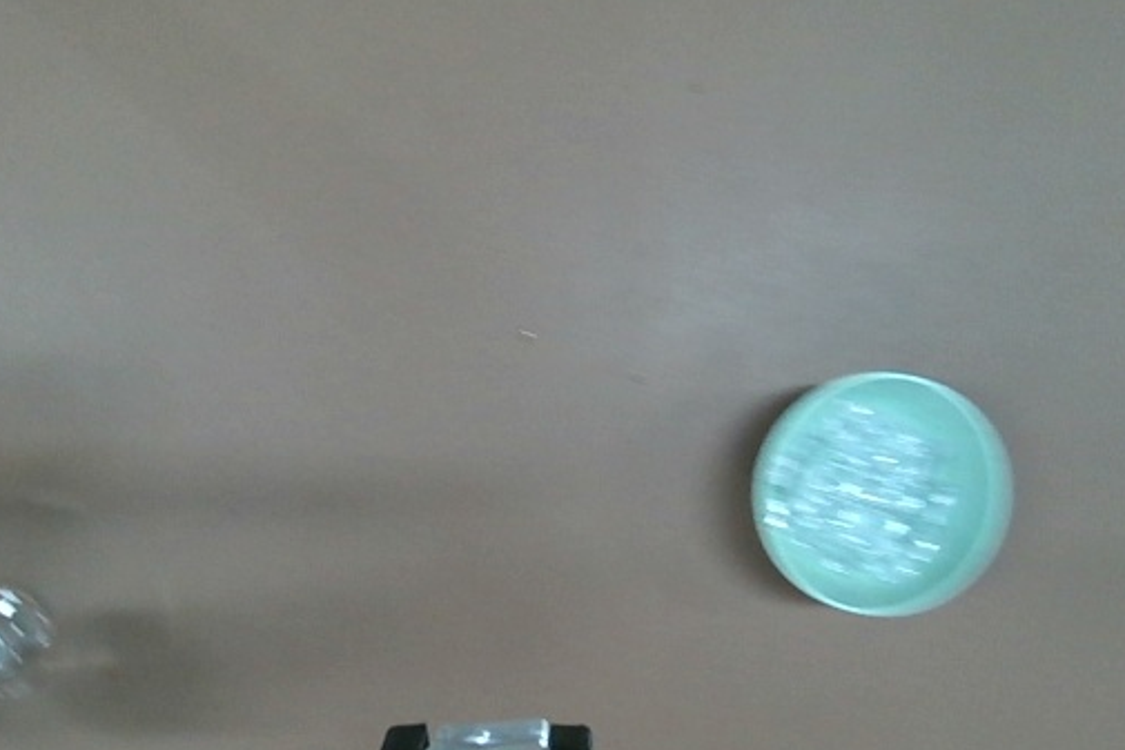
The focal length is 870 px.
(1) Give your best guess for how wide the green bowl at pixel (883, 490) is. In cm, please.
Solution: Best guess: 14.4 cm.
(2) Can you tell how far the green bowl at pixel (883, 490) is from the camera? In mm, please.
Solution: Approximately 499 mm.
